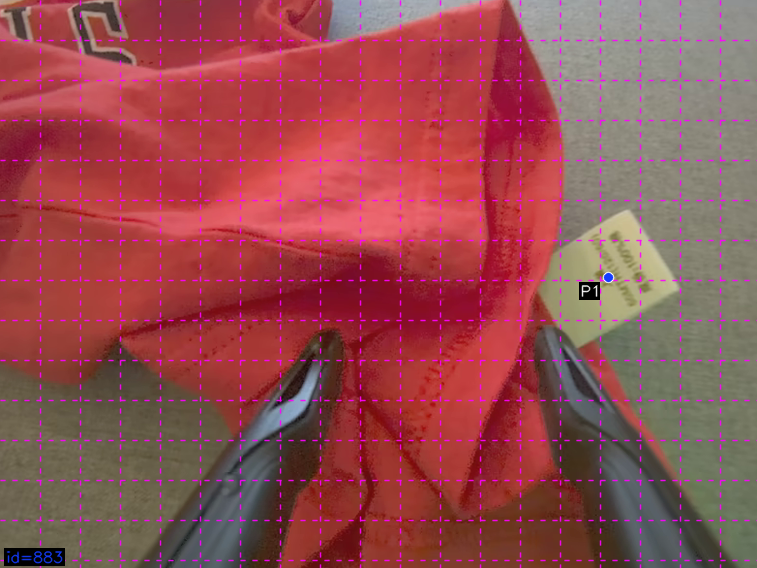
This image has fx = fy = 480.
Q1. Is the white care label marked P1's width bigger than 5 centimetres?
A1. No

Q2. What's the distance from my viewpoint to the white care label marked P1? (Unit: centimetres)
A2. 12.3

